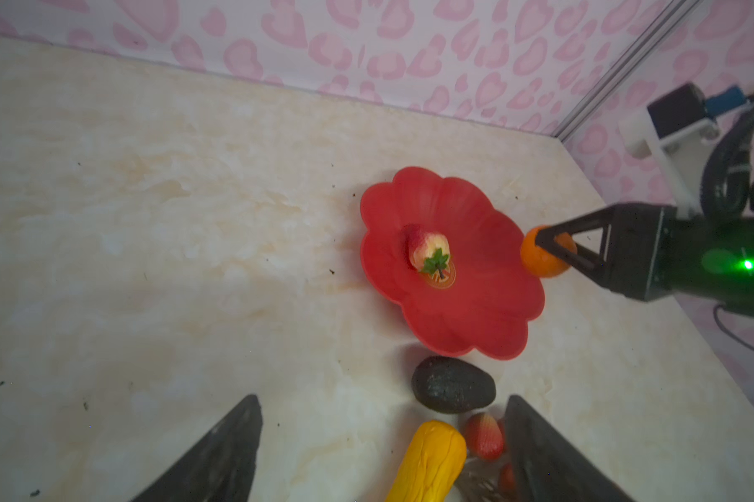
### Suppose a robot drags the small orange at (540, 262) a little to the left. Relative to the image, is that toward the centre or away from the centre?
toward the centre

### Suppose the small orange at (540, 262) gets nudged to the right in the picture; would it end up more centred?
no

